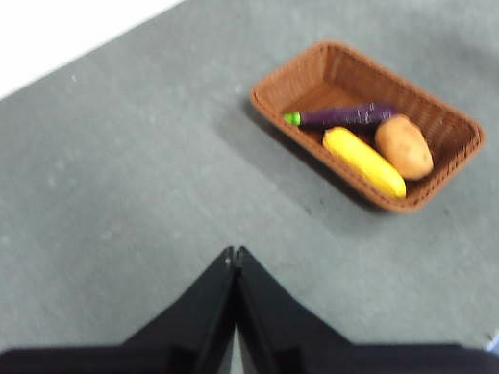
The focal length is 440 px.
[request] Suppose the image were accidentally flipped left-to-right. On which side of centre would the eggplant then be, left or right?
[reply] left
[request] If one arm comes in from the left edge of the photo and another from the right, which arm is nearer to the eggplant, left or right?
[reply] right
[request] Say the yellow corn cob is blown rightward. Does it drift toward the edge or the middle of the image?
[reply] the edge
